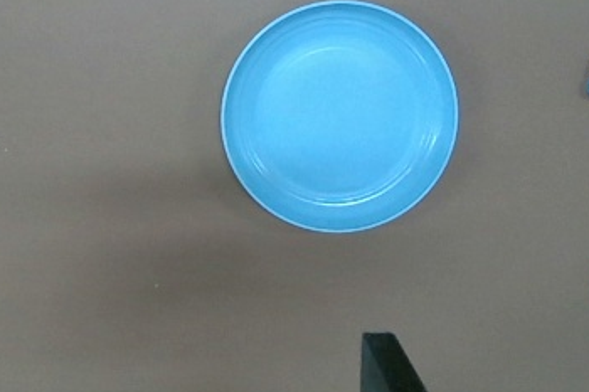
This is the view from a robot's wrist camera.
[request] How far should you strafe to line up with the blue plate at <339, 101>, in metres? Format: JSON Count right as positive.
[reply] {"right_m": 0.12}
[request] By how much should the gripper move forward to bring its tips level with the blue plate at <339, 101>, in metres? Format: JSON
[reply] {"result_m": 0.40}
